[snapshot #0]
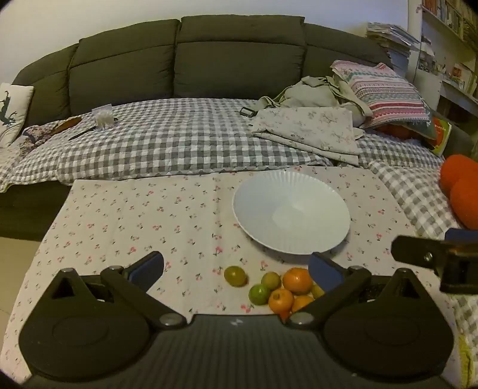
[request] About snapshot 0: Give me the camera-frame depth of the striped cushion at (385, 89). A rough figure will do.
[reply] Looks like 580mm.
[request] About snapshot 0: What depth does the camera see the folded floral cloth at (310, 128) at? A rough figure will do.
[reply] Maybe 621mm.
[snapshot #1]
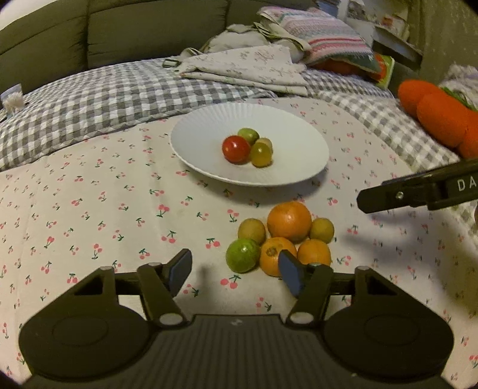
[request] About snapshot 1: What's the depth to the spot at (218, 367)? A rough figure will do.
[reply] The depth is 42mm.
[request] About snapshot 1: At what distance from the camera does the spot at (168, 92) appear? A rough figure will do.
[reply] The depth is 387mm.
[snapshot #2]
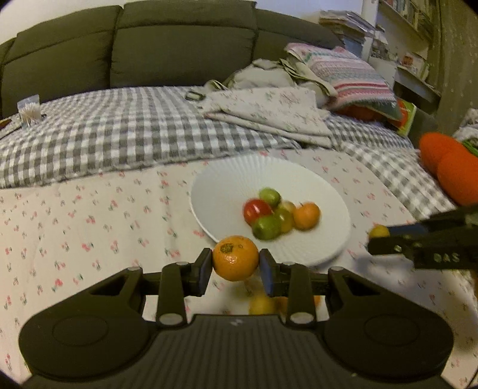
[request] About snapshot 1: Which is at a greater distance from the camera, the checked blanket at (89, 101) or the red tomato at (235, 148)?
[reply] I think the checked blanket.
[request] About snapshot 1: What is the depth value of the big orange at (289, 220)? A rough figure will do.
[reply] 198mm or so.
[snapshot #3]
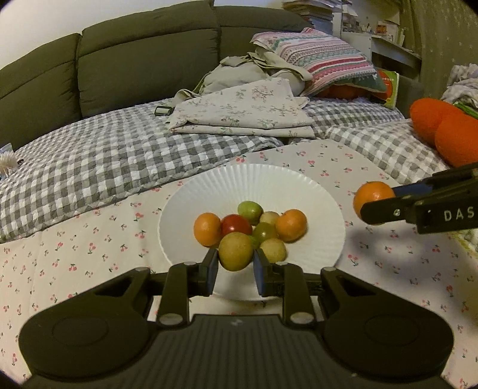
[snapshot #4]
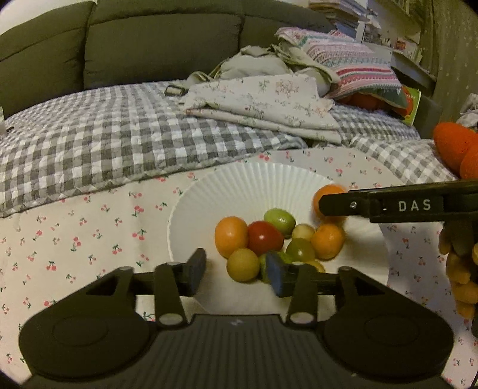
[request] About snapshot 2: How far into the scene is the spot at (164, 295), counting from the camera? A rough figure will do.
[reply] 75mm.
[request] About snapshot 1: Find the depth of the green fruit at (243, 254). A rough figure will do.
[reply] I'd estimate 178mm.
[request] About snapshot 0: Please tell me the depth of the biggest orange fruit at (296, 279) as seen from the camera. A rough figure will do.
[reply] Estimated at 281mm.
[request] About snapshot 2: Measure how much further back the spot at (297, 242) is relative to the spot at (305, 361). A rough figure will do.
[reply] Depth difference is 220mm.
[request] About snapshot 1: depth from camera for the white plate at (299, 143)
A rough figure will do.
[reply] Maybe 314mm.
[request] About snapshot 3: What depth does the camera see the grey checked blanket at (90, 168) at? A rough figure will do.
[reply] Around 333mm.
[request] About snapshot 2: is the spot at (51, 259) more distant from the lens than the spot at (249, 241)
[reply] yes
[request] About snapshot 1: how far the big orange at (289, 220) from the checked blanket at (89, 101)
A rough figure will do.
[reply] That's roughly 417mm.
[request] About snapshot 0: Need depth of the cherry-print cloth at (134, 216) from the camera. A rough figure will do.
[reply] Roughly 414mm from the viewpoint.
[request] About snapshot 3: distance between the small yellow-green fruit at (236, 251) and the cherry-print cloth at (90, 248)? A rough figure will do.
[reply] About 241mm.
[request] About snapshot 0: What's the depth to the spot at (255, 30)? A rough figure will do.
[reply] 783mm or so.
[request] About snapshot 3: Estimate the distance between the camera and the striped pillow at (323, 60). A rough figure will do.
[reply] Roughly 525mm from the viewpoint.
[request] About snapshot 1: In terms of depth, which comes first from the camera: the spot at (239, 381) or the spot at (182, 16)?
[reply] The spot at (239, 381) is in front.
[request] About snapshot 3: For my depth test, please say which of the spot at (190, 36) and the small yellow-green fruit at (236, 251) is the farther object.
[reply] My answer is the spot at (190, 36).
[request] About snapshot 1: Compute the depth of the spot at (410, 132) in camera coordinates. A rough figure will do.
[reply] I'd estimate 328mm.
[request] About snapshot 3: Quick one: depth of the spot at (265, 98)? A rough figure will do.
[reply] Its depth is about 524mm.
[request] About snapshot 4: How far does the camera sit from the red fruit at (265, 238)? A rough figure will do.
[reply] I'd say 193mm.
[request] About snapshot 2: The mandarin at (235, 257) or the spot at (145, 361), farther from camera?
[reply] The mandarin at (235, 257) is deeper.
